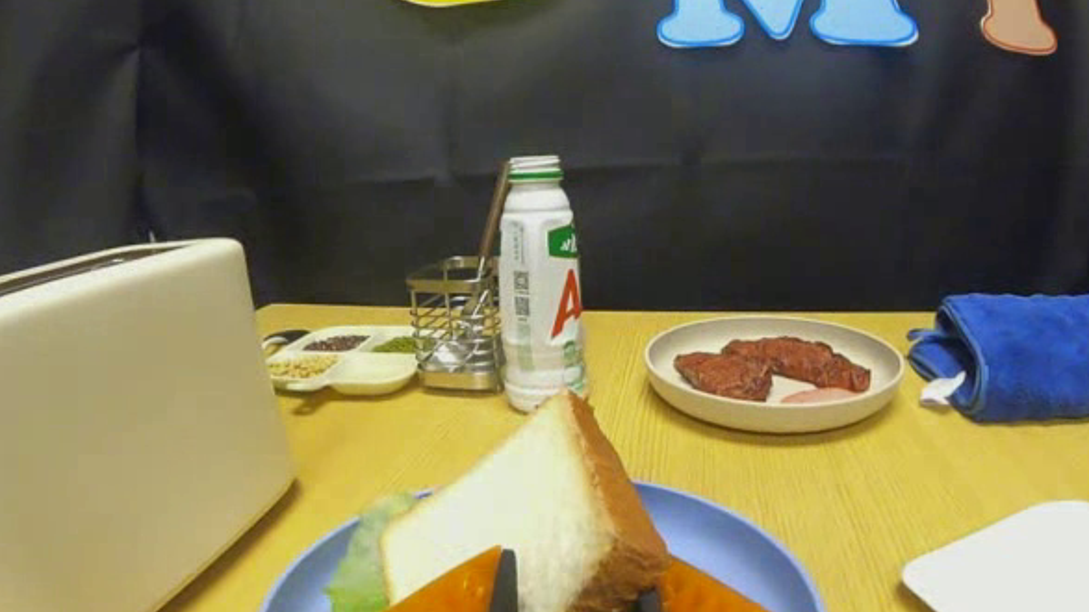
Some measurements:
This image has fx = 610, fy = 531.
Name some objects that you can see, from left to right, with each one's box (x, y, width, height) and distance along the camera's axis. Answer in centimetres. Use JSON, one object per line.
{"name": "metal wire basket", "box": [406, 256, 95, 135], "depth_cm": 50.7}
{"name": "white bottle", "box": [497, 156, 91, 256], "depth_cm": 43.2}
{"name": "round white plate", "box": [646, 315, 257, 119], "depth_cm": 45.5}
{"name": "red meat slice", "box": [673, 352, 102, 50], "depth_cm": 46.9}
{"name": "red meat slice", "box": [724, 336, 148, 57], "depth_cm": 47.7}

